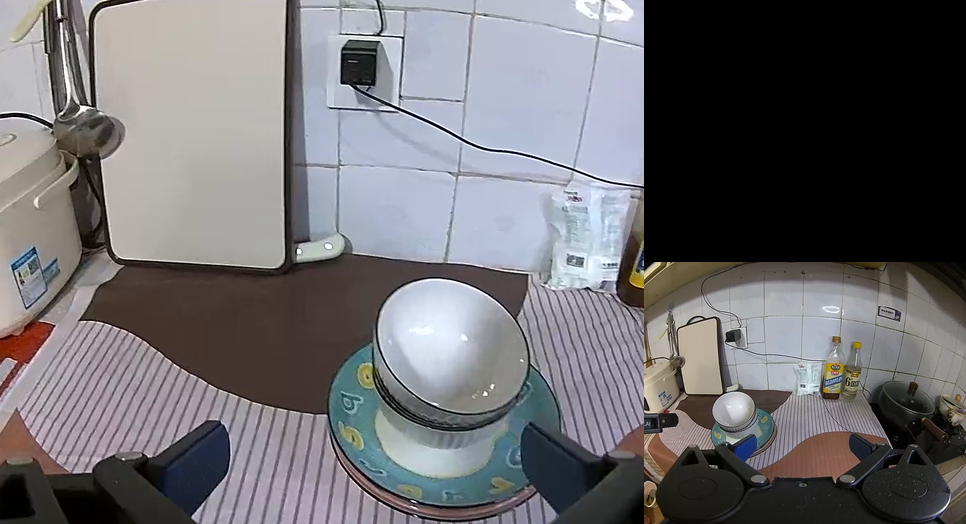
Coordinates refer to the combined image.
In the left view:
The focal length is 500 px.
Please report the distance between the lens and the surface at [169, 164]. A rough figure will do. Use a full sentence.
The surface at [169, 164] is at a depth of 62 centimetres.
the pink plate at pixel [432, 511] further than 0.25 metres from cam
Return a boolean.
true
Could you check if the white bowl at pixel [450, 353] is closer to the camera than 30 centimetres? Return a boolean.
false
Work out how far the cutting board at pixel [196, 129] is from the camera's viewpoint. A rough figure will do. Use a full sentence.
The cutting board at pixel [196, 129] appears at a camera distance of 60 centimetres.
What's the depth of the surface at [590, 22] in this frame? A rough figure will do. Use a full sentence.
From where the picture was taken, the surface at [590, 22] is about 50 centimetres away.
